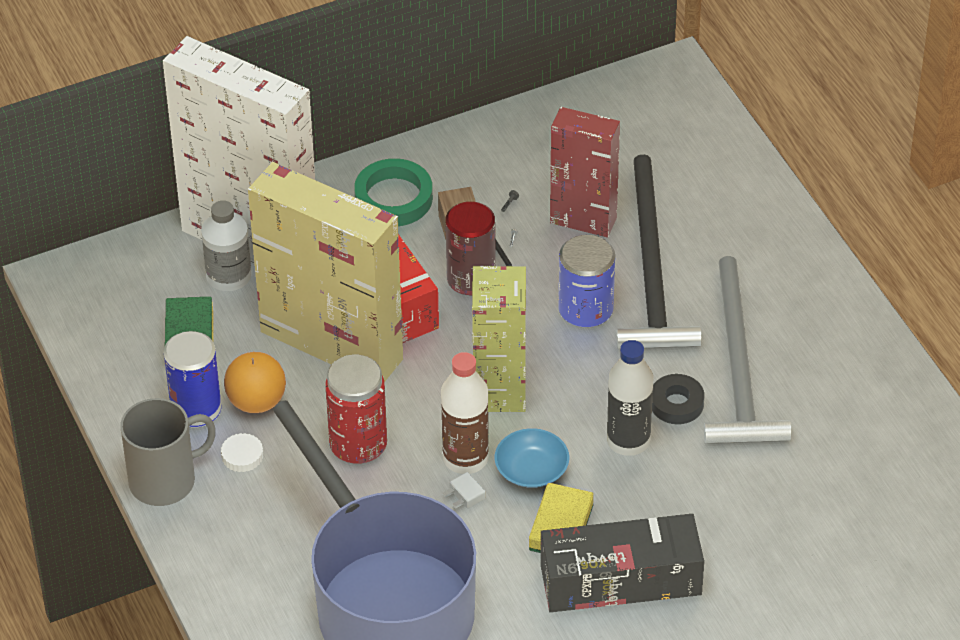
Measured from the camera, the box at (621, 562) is 3.9 m away.
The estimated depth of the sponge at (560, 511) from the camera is 4.0 m.
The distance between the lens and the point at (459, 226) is 4.2 m.
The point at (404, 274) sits 4.2 m from the camera.
